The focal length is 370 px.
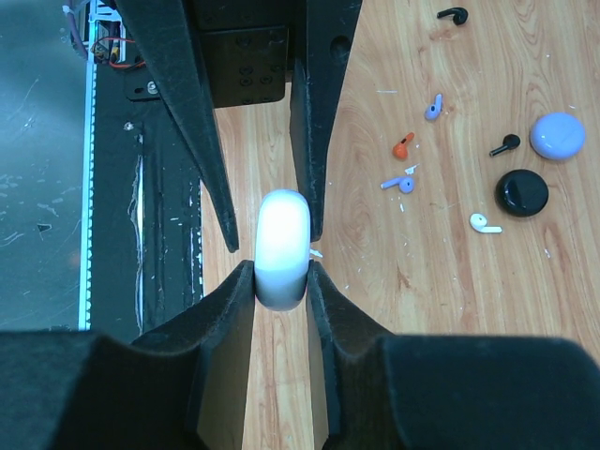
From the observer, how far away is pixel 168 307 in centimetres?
37.0

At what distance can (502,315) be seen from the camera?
357mm

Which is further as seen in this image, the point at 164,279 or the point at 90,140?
the point at 90,140

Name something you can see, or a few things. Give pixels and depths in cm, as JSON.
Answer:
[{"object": "wooden desk", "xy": [450, 309], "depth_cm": 36.0}, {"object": "black case", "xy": [521, 191], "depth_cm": 35.8}, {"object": "purple case", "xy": [556, 134], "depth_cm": 36.7}, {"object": "white case", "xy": [282, 233], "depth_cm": 12.9}]

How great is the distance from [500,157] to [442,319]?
181 millimetres

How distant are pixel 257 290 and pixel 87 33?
453 mm

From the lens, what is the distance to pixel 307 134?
14.4 centimetres

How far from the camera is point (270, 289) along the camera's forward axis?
0.131m

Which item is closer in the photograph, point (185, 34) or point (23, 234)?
point (185, 34)

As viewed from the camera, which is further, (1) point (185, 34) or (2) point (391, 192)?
(2) point (391, 192)

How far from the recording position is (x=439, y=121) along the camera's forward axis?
1.296 ft

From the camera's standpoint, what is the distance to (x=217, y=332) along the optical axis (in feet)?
0.260

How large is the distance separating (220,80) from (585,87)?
16.78 inches

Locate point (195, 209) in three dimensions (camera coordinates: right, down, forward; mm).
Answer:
(-108, -14, 388)

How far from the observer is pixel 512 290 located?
1.183 feet

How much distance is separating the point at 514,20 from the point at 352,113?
0.719ft

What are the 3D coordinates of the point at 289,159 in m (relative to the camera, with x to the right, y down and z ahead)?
(-0.009, -0.068, 0.394)

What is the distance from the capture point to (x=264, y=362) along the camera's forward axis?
0.357 m
